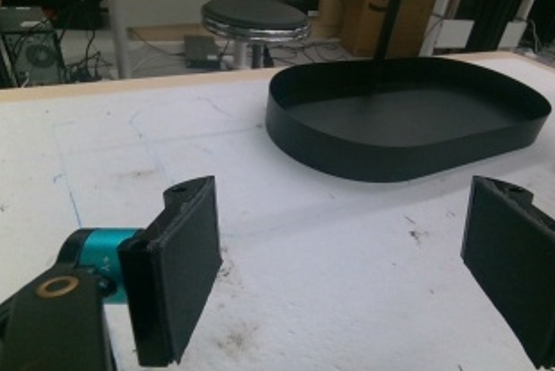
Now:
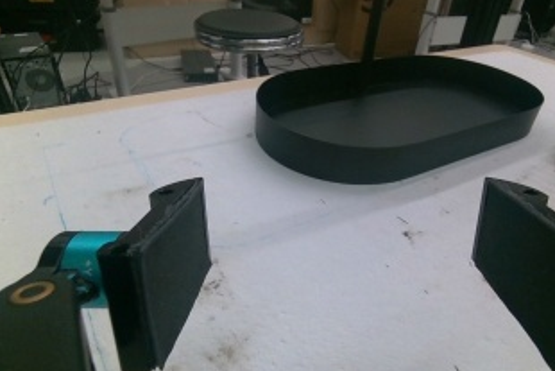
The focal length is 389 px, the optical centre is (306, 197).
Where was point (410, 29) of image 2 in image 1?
[416, 30]
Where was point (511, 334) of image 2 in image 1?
[513, 337]
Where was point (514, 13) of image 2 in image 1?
[520, 21]
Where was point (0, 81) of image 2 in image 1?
[0, 54]
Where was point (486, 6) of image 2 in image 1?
[493, 11]
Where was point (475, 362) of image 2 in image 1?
[478, 363]
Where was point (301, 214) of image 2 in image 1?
[310, 207]
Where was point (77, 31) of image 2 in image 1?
[81, 8]
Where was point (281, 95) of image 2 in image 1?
[294, 88]
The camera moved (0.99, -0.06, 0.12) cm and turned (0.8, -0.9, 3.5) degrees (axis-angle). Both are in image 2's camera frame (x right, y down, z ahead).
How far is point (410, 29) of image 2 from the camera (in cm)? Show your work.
Same point in image 1: (416, 30)
Lens distortion: small
Corrected for the turn = (416, 30) rotated by (-0.8, 0.9, -3.5) degrees = (412, 29)
Parallax in x = 412 − 410 = 2 px, too small to triangulate
Depth by eye ≈ 241.9 cm
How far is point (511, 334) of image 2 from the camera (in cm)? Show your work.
Same point in image 1: (513, 337)
Lens distortion: small
Corrected for the turn = (513, 337) rotated by (-0.8, 0.9, -3.5) degrees = (530, 331)
Parallax in x = 530 − 511 = 19 px
Pixels from centre = 530 − 306 = 224 px
Depth = (focal length × move right − pixels from centre × move ahead) ÷ parallax = (389 × 0.99 − 224 × 0.12) ÷ 19 = (385.11 − 26.88) ÷ 19 = 358.23 ÷ 19 = 18.9 cm
